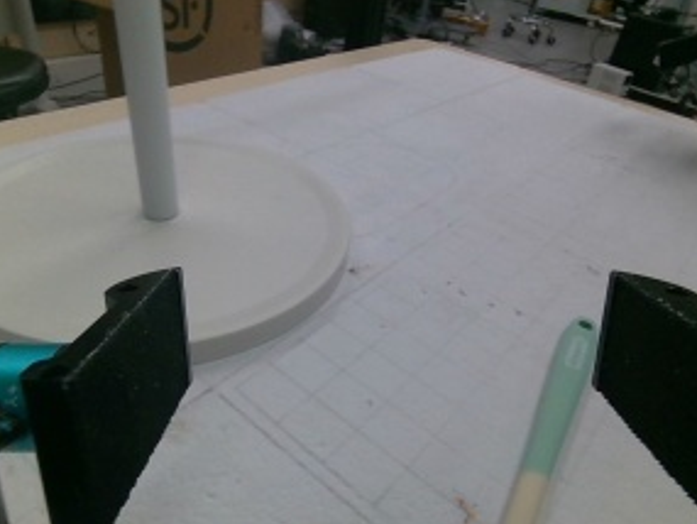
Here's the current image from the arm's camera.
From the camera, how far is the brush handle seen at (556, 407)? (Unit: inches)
8.8 in
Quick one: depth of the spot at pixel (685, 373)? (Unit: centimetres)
7.9 cm
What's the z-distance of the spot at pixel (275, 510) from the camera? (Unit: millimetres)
171 mm
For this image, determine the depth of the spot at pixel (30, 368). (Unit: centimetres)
6.6 cm
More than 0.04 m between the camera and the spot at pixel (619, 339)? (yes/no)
yes
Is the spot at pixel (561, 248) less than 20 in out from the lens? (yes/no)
yes
